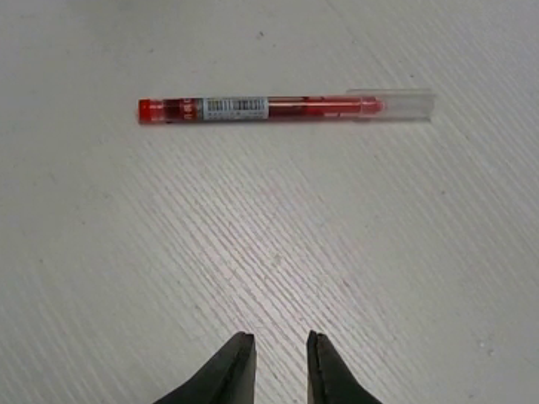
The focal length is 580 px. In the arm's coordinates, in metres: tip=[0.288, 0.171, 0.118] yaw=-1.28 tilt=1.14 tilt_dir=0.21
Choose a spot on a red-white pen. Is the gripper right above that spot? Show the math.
Red-white pen: at (361, 104)
Where the gripper would land: (246, 379)
Error right in the picture: about 0.050 m
Error up in the picture: about 0.132 m
Picture right, in the arm's axes = (cos(yaw), sin(yaw)) = (cos(-1.28), sin(-1.28)) = (0.287, -0.958)
Picture up, in the arm's axes = (-sin(yaw), cos(yaw)) = (0.958, 0.287)
Move = error right * picture right + error up * picture up = 0.050 * (0.287, -0.958) + 0.132 * (0.958, 0.287) = (0.141, -0.010) m
New position = tip + move = (0.288, 0.171) + (0.141, -0.010) = (0.429, 0.161) m
Length of the move = sqrt(0.141^2 + (-0.010)^2) = 0.141 m
Lined up (within 0.02 m)? 0.141 >= 0.02, so no
